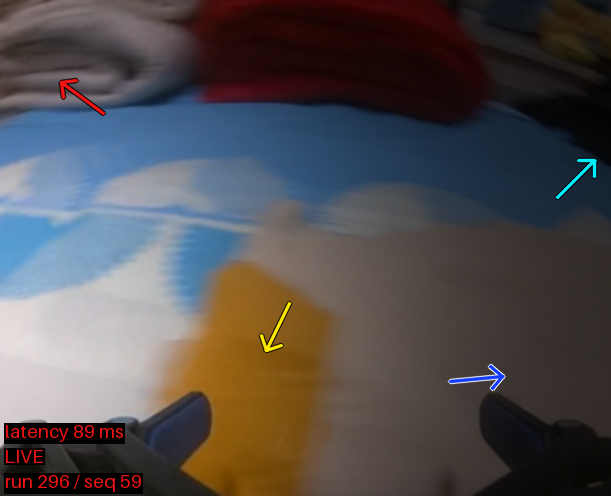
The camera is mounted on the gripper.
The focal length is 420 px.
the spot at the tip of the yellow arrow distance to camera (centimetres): 32
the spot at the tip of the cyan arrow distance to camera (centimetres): 75
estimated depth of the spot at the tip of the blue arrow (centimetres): 30
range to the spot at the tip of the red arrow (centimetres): 74
